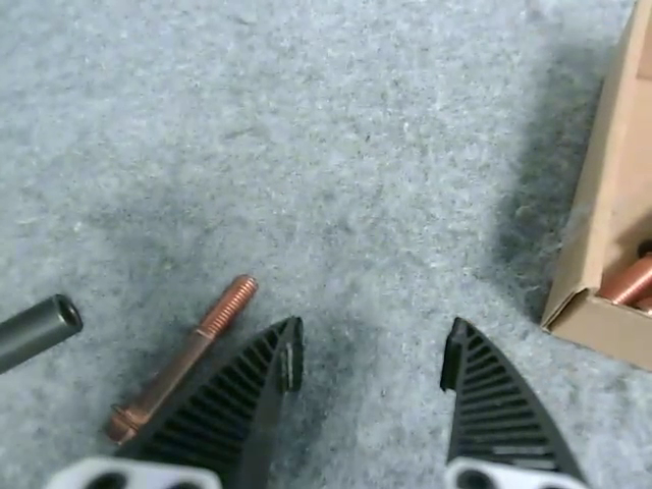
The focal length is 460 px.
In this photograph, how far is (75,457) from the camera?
0.157 metres

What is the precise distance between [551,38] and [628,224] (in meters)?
0.117

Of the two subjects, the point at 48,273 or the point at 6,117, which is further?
the point at 6,117

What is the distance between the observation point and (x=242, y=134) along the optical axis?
0.223 meters

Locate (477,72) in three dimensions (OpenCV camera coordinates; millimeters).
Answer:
(71, -87, 234)

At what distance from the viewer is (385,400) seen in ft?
0.516

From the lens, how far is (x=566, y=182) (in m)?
0.196

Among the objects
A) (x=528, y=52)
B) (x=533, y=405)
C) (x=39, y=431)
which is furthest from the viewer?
(x=528, y=52)

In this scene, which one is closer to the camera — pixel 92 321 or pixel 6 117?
pixel 92 321

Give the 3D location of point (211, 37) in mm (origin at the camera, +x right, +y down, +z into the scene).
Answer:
(-72, -118, 263)

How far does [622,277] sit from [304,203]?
12.6 centimetres

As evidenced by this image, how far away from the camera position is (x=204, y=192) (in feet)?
0.682

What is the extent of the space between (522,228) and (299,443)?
118 mm

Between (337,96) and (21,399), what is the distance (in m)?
0.187

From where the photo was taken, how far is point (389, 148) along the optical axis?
213 mm

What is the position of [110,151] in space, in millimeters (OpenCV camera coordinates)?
(-110, -45, 224)

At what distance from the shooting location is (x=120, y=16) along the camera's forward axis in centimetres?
27.9

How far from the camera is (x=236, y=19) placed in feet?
0.882

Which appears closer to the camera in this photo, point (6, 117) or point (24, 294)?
point (24, 294)

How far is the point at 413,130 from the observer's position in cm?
21.7

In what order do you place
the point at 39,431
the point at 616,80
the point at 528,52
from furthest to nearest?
the point at 528,52, the point at 616,80, the point at 39,431

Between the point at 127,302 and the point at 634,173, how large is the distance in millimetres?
216

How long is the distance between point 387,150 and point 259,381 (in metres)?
0.137
